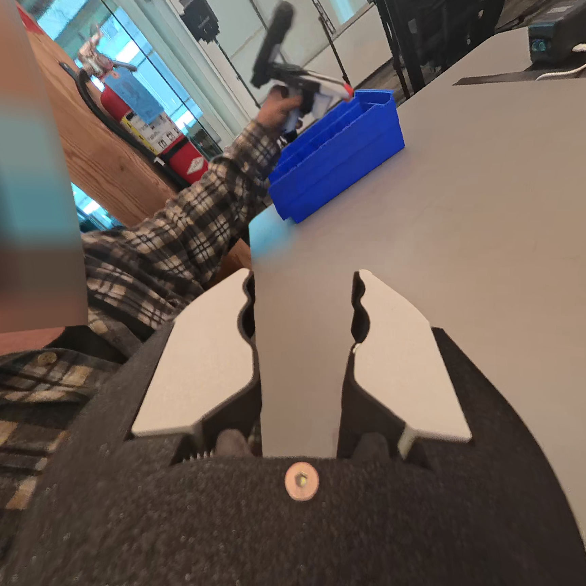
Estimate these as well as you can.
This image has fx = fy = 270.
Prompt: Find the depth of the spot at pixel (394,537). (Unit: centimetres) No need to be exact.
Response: 4 centimetres

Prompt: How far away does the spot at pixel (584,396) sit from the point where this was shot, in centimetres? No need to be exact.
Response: 17 centimetres

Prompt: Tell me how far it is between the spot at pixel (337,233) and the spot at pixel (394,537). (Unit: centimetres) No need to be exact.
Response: 47 centimetres

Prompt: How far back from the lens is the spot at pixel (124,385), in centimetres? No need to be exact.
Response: 7 centimetres

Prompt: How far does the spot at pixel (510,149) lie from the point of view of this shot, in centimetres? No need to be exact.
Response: 35 centimetres

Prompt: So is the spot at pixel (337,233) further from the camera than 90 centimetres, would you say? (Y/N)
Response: N

